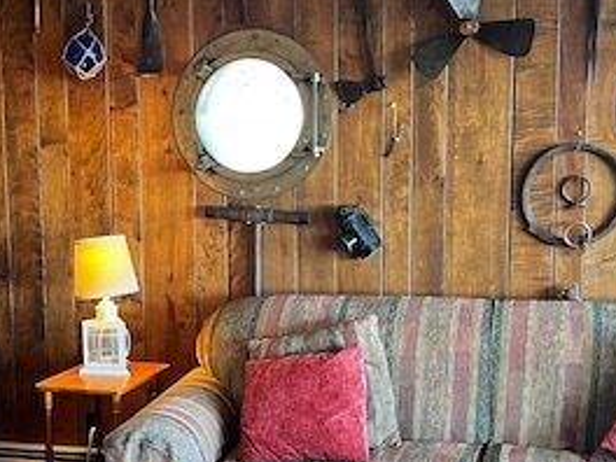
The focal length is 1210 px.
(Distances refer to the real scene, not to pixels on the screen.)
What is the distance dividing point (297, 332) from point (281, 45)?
3.31ft

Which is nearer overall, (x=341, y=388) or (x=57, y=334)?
(x=341, y=388)

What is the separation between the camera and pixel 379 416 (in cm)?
376

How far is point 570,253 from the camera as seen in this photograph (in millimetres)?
4085

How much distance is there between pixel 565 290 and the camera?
13.4 ft

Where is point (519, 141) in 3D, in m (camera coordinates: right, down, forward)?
(0.70, -0.30, 4.11)

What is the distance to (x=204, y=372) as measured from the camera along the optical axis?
13.4 ft

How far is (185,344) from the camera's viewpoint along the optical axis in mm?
4463

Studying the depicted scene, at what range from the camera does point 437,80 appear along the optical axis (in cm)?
415

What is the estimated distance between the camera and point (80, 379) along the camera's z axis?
4086 mm

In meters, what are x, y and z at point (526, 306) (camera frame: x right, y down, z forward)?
(0.71, 0.25, 3.97)

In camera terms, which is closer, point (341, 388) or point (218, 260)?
point (341, 388)

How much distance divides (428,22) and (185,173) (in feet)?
3.31

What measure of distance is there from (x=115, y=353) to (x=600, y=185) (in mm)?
1733

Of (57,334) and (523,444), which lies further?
(57,334)

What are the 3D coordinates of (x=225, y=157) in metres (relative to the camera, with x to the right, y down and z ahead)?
(-0.30, -0.26, 4.39)

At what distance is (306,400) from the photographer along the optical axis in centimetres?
363

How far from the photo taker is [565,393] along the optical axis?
3.79 m

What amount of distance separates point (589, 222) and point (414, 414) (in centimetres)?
87

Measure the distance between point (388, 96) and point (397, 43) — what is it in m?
0.18

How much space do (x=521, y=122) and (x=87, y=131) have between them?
5.15 feet
